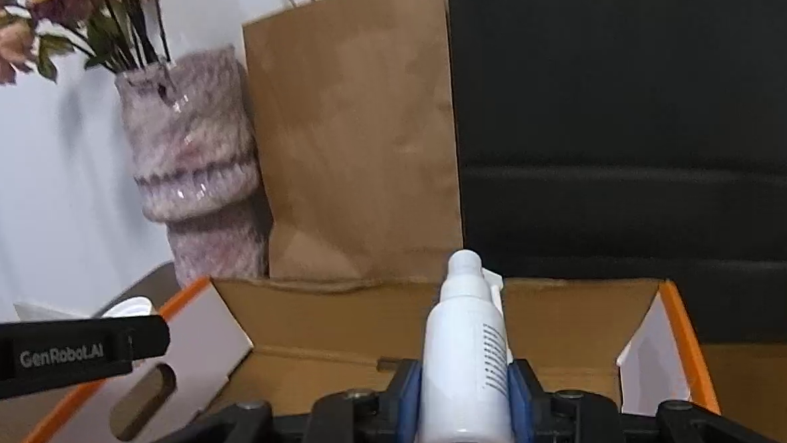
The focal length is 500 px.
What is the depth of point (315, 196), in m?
0.424
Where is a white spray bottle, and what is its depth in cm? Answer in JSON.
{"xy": [464, 415], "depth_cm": 11.4}
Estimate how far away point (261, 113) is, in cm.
42.7
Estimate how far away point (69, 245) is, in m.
0.675
